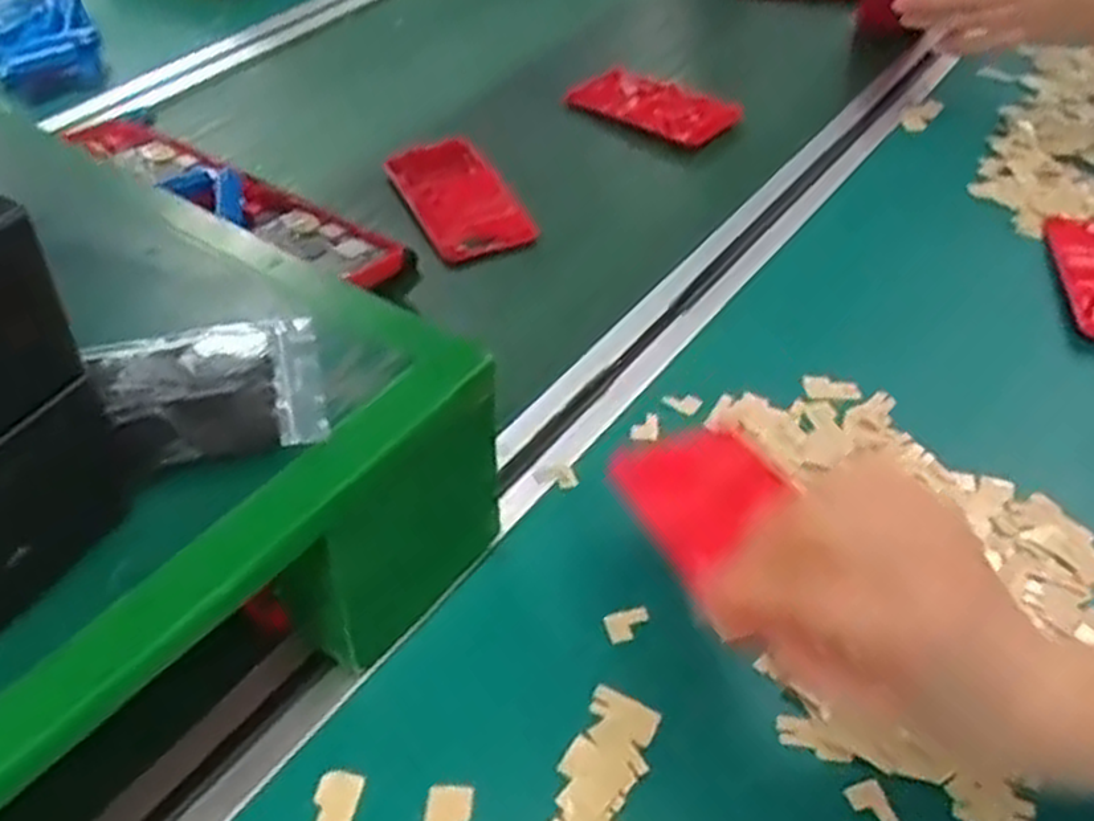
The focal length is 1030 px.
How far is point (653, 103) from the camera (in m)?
0.761
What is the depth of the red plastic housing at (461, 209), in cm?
66.7
